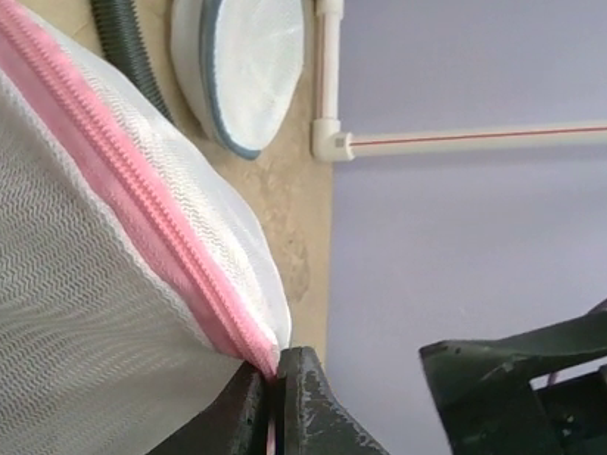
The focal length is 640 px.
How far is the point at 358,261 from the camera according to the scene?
84.7 cm

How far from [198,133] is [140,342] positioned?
404 millimetres

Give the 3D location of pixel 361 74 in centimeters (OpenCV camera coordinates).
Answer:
(8.1, -21.2, 88.7)

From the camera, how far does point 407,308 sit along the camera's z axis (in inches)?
32.14

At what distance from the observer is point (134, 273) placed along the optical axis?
114mm

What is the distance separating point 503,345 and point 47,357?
20.9cm

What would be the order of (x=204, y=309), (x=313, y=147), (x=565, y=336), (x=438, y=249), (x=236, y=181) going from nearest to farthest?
(x=204, y=309)
(x=565, y=336)
(x=236, y=181)
(x=313, y=147)
(x=438, y=249)

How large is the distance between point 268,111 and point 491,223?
0.38 meters

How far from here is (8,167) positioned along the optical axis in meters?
0.12

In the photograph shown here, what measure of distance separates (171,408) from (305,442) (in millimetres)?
47

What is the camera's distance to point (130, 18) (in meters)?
0.40

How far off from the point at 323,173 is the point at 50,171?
2.287ft

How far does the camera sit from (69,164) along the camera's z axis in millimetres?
112

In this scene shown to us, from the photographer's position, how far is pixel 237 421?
0.10m

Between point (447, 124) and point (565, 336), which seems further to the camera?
point (447, 124)

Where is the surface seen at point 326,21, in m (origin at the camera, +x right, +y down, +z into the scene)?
(0.028, -0.247, 0.770)

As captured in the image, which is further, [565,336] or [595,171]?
[595,171]

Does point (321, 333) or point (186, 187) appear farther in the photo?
point (321, 333)

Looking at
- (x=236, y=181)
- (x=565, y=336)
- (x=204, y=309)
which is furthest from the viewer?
(x=236, y=181)

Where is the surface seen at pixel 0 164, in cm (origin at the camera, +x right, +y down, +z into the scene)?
(-5.5, -1.1, 11.6)

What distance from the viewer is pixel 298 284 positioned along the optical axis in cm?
72.2

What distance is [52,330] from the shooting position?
12.0 centimetres

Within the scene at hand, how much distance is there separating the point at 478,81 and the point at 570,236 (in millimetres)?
233
